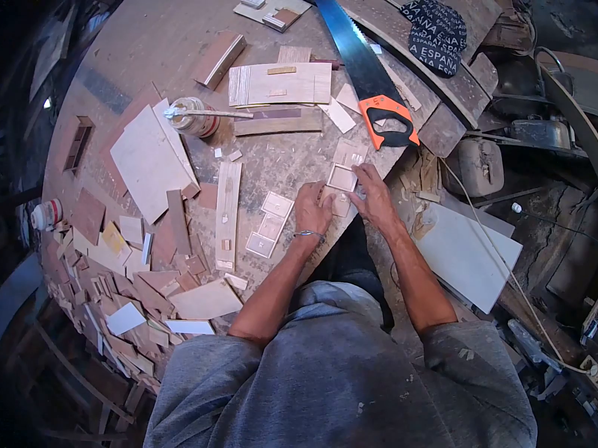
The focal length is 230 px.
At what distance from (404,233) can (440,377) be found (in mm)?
287

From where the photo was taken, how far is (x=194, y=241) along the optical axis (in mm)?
561

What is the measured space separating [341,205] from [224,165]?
29.2cm

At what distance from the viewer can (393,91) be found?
44.4 cm

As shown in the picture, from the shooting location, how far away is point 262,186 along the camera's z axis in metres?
0.53

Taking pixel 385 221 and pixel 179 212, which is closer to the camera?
pixel 385 221

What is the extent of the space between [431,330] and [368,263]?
0.44 metres

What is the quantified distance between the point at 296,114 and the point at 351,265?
1.627 feet

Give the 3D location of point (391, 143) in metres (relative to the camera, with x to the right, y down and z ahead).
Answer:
(0.212, -0.191, 0.481)

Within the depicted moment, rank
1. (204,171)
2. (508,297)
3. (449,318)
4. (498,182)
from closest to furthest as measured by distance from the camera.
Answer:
(449,318)
(204,171)
(508,297)
(498,182)

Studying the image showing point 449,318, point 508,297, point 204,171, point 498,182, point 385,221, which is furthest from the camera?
point 498,182

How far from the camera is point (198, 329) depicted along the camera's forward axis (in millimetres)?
615

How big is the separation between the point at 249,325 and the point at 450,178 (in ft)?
4.12

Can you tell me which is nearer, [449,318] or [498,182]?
[449,318]

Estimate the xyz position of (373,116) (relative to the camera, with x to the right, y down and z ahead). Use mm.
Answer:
(161, -246, 459)

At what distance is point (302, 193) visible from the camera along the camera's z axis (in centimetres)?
48.1

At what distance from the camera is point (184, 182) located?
0.50 metres

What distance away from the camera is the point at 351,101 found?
472 millimetres

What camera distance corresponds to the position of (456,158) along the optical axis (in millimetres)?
952

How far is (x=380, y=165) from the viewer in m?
0.52

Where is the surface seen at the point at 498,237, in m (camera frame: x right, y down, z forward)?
(0.836, 0.048, 0.697)

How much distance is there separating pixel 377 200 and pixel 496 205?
1.27m

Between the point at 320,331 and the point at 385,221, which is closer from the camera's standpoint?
the point at 320,331
